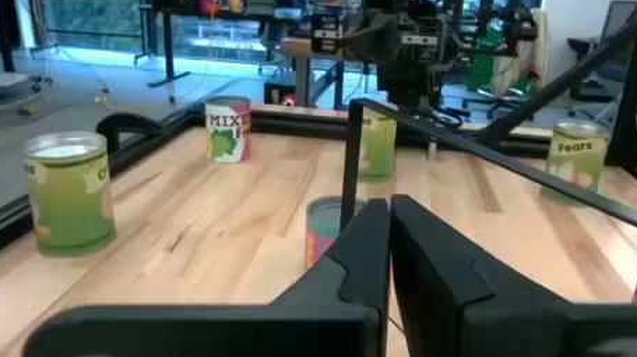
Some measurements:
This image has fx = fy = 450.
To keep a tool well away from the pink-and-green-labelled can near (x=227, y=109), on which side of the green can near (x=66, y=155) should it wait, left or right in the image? Left.
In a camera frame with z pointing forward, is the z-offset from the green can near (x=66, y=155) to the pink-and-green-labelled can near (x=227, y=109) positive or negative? Positive.
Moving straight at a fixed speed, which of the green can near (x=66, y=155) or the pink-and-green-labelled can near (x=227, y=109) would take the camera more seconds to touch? The pink-and-green-labelled can.
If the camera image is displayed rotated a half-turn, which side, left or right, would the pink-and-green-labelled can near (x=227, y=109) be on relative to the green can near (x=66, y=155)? Left.
